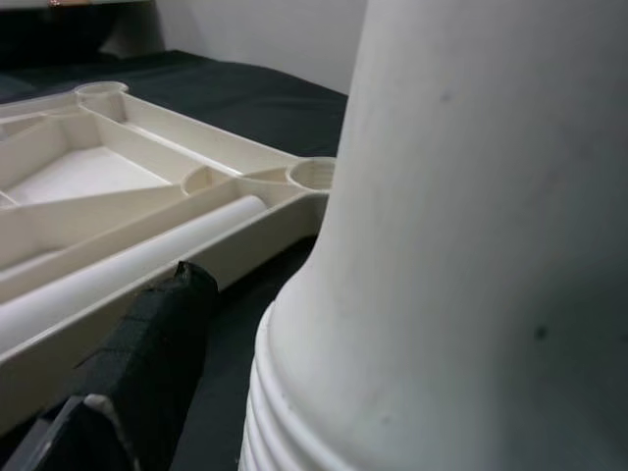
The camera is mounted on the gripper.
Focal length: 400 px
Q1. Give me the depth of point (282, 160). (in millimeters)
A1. 288 mm

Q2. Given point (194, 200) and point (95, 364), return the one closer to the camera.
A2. point (95, 364)

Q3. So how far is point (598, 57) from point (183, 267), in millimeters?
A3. 93 mm

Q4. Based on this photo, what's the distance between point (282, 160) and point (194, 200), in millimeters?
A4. 74 mm

